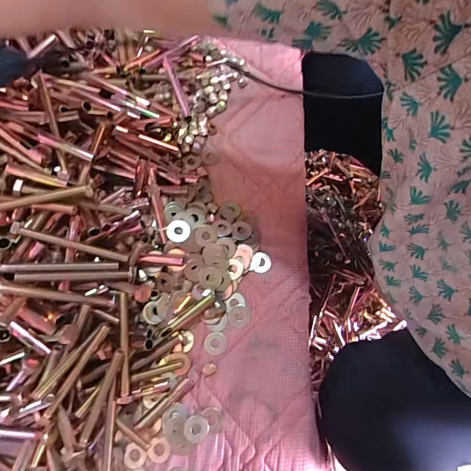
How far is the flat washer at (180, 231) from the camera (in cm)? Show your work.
Edges: (166, 231), (190, 231)
Physical span ≈ 2.8 cm
Apparent span = 190 − 166 = 24 px
Focal length ≈ 340 px
Distance = focal length × physical span ÷ apparent span = 340 × 2.8 ÷ 24 = 39.7 cm
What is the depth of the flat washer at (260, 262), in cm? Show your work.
Edges: (250, 263), (271, 263)
Physical span ≈ 2.5 cm
Apparent span = 271 − 250 = 21 px
Distance = focal length × physical span ÷ apparent span = 340 × 2.5 ÷ 21 = 40.5 cm
